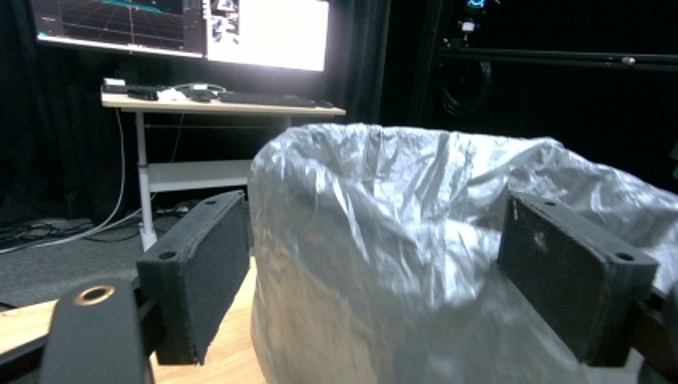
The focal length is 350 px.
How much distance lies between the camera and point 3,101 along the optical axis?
148.5cm

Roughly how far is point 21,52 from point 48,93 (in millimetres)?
177

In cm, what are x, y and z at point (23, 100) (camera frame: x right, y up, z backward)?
(-139.7, 41.0, -152.2)

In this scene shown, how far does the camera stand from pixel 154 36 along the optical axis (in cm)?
147.9

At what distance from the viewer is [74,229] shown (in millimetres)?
1688

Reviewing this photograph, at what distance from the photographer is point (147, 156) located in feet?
5.716

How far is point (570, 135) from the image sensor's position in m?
1.042

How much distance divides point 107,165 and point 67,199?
0.261 m

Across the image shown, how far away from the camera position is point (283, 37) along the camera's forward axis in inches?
66.85

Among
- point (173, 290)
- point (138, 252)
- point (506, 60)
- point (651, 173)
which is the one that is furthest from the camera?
point (138, 252)

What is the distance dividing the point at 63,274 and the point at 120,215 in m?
0.447

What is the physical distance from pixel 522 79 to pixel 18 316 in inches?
53.69

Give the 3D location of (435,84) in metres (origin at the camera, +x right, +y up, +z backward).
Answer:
(0.392, 0.444, -1.413)

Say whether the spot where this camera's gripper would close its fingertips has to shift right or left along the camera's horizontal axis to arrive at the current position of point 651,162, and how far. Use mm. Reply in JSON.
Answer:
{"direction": "right", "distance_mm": 781}

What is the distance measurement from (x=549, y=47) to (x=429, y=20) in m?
0.466

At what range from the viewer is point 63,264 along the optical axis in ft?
4.762

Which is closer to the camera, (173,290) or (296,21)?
(173,290)

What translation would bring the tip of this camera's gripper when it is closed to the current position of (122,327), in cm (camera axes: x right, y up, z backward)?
(-4.4, -1.4, 5.9)

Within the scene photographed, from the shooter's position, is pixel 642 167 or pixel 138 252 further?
pixel 138 252

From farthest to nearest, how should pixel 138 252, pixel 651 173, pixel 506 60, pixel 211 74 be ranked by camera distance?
pixel 211 74 > pixel 138 252 > pixel 506 60 > pixel 651 173

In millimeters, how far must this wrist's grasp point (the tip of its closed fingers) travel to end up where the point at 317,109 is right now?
1572

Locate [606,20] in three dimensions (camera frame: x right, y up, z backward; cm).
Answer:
(73.2, 47.4, -94.4)

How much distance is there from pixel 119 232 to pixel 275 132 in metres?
0.954

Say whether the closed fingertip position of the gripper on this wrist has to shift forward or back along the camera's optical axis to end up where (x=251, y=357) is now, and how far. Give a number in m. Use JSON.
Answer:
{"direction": "forward", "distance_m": 0.281}

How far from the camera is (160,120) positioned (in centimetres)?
168.0

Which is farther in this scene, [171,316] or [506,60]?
[506,60]

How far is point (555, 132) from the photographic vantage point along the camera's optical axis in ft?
3.544
